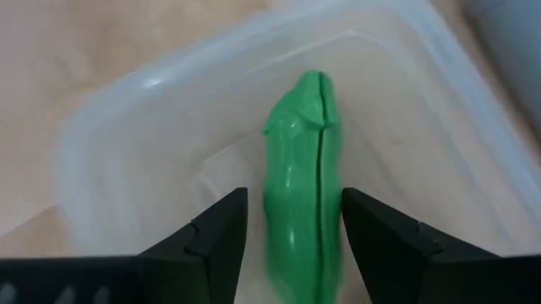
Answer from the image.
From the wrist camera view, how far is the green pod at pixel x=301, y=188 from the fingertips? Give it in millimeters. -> 12
